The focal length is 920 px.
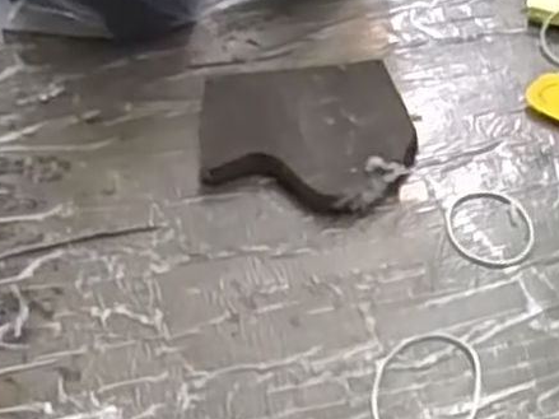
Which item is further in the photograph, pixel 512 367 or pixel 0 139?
pixel 0 139

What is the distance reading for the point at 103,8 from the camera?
0.529 meters

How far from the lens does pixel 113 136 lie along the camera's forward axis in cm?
50.5

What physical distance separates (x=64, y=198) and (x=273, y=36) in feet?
0.503

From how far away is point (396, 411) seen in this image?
40.6 centimetres

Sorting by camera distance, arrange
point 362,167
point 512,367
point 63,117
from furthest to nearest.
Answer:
1. point 63,117
2. point 362,167
3. point 512,367

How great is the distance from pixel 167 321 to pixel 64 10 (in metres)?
0.200

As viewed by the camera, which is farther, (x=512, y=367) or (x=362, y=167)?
(x=362, y=167)

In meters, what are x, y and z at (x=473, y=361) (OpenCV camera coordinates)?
(0.088, 0.069, 0.418)

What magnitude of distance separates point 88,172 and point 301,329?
140 mm

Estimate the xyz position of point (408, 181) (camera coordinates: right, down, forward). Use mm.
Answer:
(67, -14, 477)

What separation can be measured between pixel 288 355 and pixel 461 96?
0.186m

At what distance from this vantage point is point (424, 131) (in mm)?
501

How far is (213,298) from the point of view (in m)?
0.445

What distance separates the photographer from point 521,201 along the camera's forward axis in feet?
1.546

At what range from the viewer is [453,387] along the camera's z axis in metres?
0.411

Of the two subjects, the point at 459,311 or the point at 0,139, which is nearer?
the point at 459,311

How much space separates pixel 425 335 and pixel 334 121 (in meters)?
0.128

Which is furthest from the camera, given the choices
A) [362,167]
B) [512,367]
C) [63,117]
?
[63,117]

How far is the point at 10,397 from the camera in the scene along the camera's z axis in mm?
418

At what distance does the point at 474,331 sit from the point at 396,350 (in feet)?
0.123

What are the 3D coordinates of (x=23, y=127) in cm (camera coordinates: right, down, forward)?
(-12.9, -4.3, 50.8)

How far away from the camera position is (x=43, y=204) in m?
0.480
